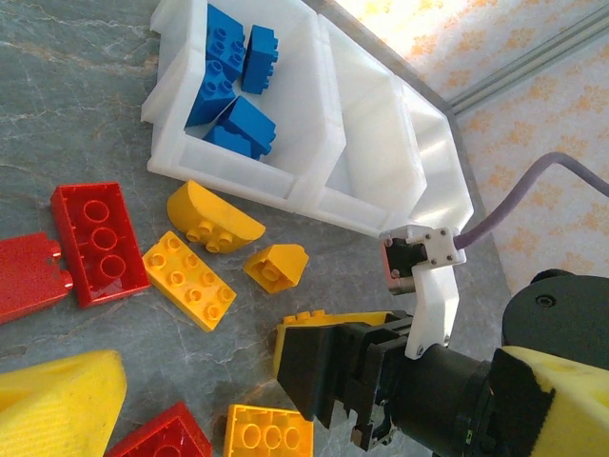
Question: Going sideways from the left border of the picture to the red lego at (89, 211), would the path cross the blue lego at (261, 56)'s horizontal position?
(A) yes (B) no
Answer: B

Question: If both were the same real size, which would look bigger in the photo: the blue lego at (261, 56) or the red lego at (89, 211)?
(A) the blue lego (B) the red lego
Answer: B

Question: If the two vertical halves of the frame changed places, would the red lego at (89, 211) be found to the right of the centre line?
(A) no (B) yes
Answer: B

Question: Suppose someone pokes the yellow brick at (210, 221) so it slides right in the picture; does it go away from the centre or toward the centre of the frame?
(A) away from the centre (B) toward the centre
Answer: B

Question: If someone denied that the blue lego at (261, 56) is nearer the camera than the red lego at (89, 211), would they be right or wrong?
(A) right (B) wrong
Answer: A

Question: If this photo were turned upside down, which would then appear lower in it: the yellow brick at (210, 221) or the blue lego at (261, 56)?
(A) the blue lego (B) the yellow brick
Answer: A

